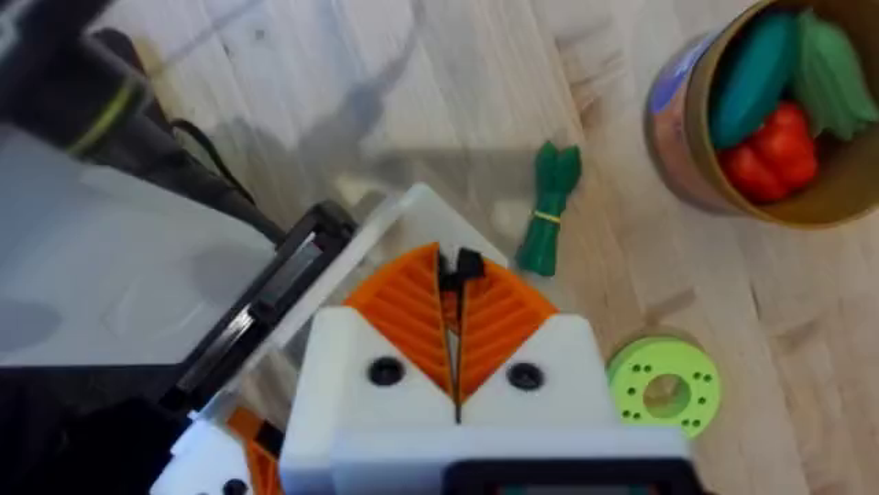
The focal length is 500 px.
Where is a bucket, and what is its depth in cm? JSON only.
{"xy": [675, 124], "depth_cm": 31.8}
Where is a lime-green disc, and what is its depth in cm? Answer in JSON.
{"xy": [664, 389], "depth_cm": 40.9}
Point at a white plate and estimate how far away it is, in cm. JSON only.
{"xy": [411, 219], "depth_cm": 20.5}
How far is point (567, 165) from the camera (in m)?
0.353
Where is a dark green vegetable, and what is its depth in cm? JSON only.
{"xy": [551, 206], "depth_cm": 36.2}
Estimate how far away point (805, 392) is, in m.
0.415
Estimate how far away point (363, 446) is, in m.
0.105
